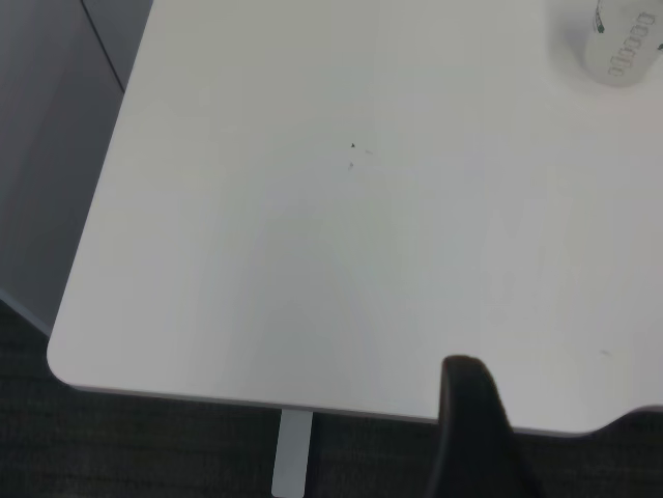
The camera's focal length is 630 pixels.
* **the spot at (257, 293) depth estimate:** 52.2 cm
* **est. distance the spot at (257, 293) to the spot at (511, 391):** 21.3 cm
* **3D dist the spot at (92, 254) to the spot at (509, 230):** 35.4 cm
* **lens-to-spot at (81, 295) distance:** 52.6 cm
